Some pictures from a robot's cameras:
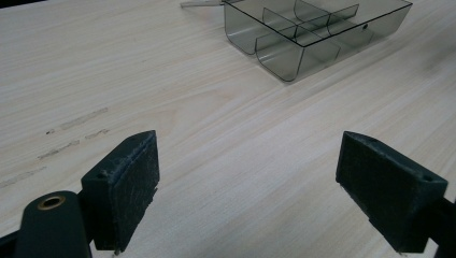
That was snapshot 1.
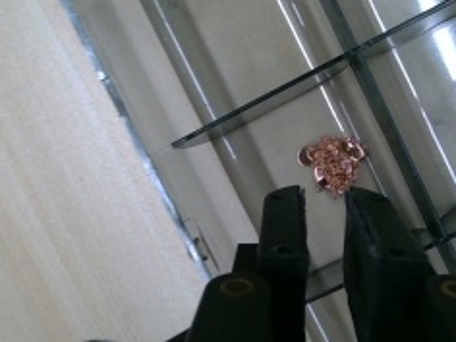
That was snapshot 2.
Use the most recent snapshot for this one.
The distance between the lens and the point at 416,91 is 13.3 cm.
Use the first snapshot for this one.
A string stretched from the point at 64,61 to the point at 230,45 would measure 19.0 cm.
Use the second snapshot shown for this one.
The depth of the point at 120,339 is 16.5 cm.
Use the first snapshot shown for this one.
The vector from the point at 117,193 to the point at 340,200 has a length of 14.5 cm.
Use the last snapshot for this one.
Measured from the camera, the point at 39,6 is 16.1 cm away.
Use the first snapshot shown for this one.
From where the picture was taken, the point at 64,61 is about 26.0 cm away.
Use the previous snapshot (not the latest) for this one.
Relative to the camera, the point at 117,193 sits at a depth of 6.6 cm.
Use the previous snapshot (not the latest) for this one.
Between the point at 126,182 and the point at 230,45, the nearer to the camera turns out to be the point at 126,182.
